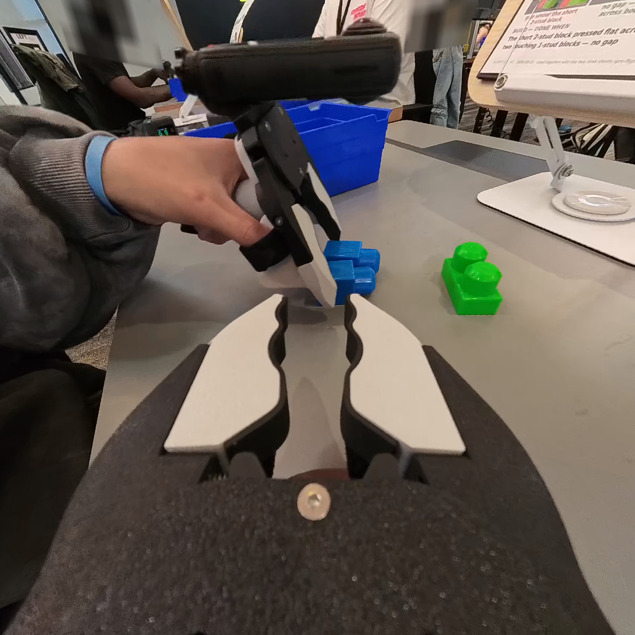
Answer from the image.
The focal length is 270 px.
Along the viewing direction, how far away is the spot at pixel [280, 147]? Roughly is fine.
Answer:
roughly 7 in
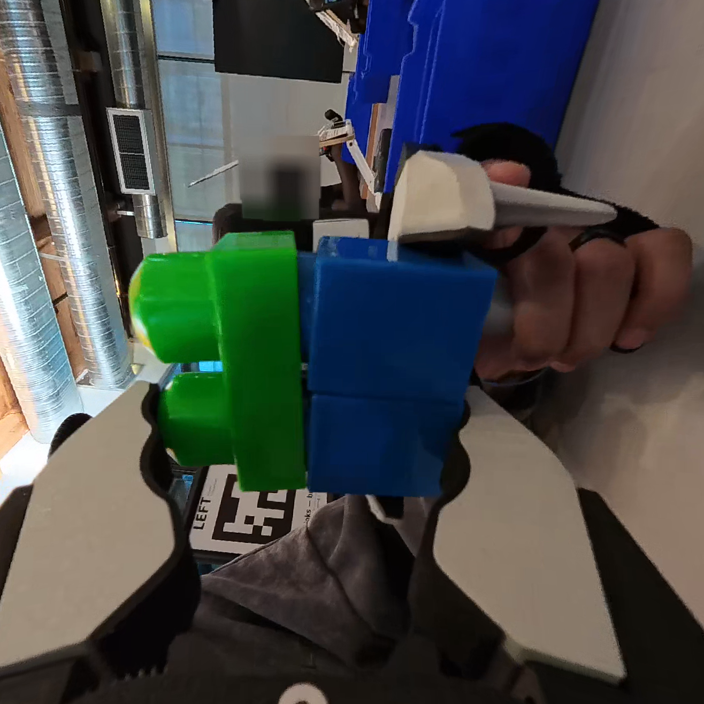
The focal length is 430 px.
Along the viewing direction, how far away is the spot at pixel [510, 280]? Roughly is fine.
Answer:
roughly 7 in
